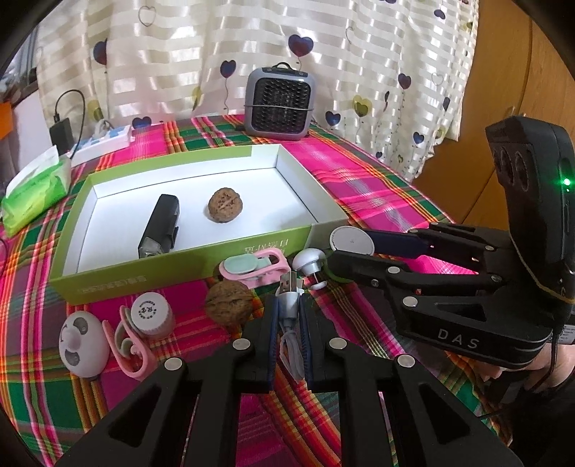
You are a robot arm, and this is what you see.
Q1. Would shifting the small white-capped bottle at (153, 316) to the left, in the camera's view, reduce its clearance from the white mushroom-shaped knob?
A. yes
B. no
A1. B.

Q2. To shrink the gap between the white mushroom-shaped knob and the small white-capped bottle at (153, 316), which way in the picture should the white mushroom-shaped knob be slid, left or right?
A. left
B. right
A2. A.

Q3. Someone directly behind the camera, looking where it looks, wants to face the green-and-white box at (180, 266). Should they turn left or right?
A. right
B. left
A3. B.

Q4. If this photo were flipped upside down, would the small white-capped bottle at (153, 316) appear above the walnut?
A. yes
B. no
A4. A.

